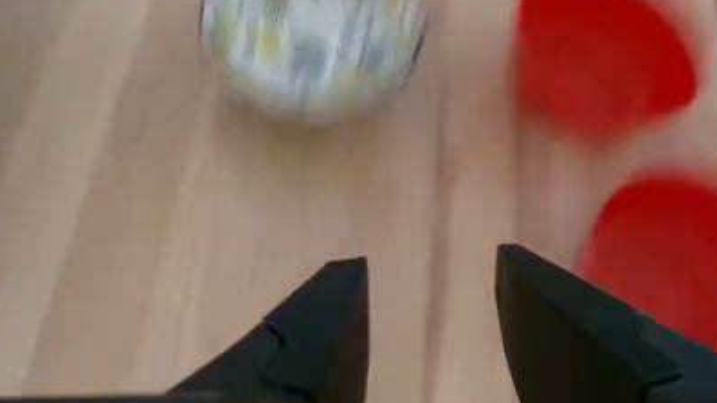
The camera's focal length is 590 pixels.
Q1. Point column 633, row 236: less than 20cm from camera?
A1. no

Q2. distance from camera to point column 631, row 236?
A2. 33.9cm

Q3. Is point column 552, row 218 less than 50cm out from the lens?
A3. yes

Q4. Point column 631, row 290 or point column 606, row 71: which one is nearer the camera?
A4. point column 631, row 290

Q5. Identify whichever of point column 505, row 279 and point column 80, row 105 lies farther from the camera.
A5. point column 80, row 105

